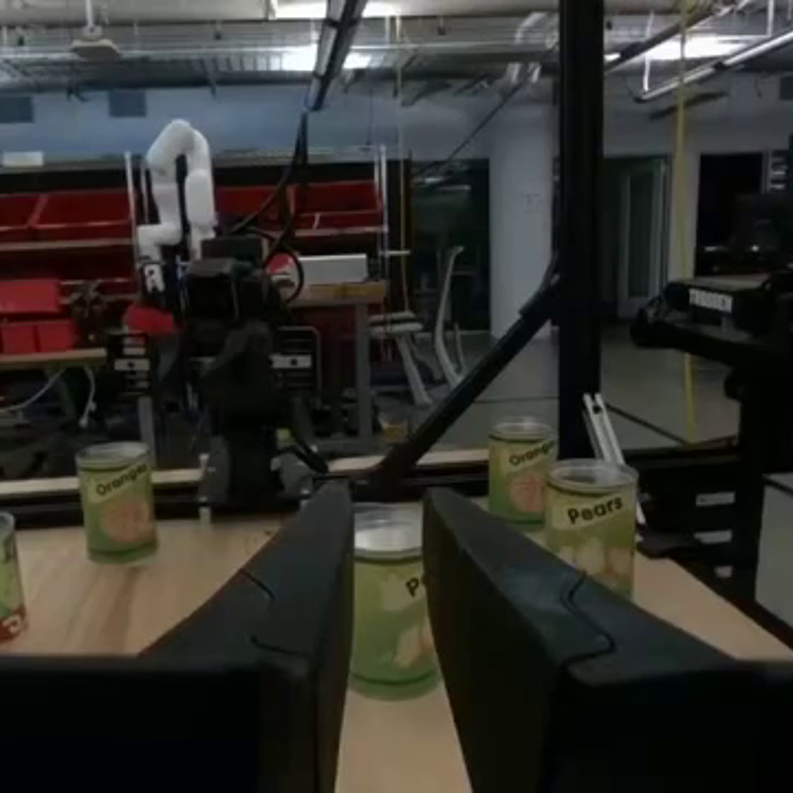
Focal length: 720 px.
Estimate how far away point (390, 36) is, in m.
4.461
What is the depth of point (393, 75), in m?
4.867
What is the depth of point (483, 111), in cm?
488.9
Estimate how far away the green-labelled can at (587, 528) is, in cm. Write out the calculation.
True size ≈ 6.4 cm
Opposite edges: (547, 528), (635, 528)
Size in the image = 635 − 547 = 88 px
Distance = focal length × true size / size in the image = 720 × 6.4 / 88 = 52.4 cm
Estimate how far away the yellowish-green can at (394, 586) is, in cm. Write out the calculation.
True size ≈ 11.3 cm
Opposite edges: (394, 514), (394, 697)
Size in the image = 697 − 514 = 183 px
Distance = focal length × true size / size in the image = 720 × 11.3 / 183 = 44.5 cm
